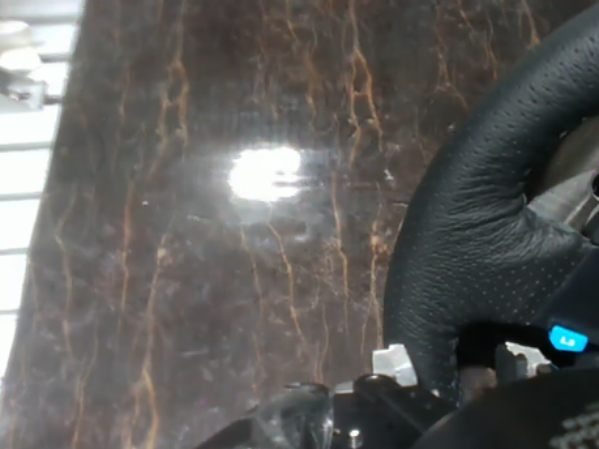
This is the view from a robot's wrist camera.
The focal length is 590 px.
How far is pixel column 292, row 315 away from pixel column 238, row 59? In centimetres, please. Format: JSON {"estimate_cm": 21.9}
what depth is pixel column 214, row 238 at
In centimetres, please. Format: JSON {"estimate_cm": 41.2}
How distant is pixel column 214, row 238 from pixel column 185, row 324? In centimetres, please. Format: JSON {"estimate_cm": 6.2}
Any idea how far pixel column 285, row 387 is from pixel column 94, row 347? In centimetres, please. Format: JSON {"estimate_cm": 12.3}
Pixel column 285, row 387 is how far from the camera? In centimetres, please. Format: JSON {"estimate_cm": 36.3}
Quick one: depth of pixel column 238, row 59? In centimetres, please. Format: JSON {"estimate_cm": 48.1}
Please report the distance between the lens and pixel column 292, row 315. In centimetres, please. Format: JSON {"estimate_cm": 38.3}
distance camera pixel column 94, row 347
In centimetres, please. Format: JSON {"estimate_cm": 38.5}
